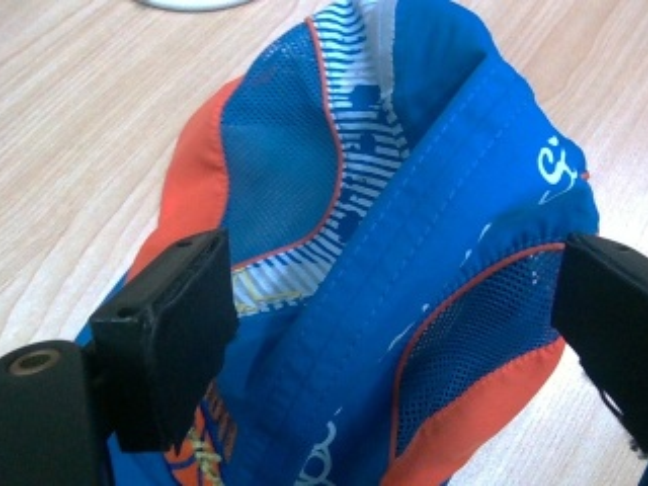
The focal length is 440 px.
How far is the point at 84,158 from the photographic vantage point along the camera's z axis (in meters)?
0.214

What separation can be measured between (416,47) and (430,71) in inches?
0.47

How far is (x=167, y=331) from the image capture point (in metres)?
0.069

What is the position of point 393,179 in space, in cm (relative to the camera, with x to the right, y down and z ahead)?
(1.6, -1.4, 9.6)

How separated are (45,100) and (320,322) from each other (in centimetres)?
20.6

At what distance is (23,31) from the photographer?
236 millimetres

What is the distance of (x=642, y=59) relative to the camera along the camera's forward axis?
0.730 feet

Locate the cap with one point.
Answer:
(371,203)

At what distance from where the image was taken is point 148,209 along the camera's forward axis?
0.673 ft

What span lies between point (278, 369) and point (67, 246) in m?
0.149

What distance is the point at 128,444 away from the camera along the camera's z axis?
2.74 inches

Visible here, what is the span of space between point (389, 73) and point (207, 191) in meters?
0.092

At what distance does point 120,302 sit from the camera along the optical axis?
6.9 centimetres

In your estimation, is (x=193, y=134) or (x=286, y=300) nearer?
(x=286, y=300)

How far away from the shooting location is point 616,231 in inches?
7.71

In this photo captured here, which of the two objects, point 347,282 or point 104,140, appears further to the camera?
point 104,140

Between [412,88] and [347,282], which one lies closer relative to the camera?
[347,282]

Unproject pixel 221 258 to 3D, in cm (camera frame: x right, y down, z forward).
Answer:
(-2.1, 0.3, 9.2)
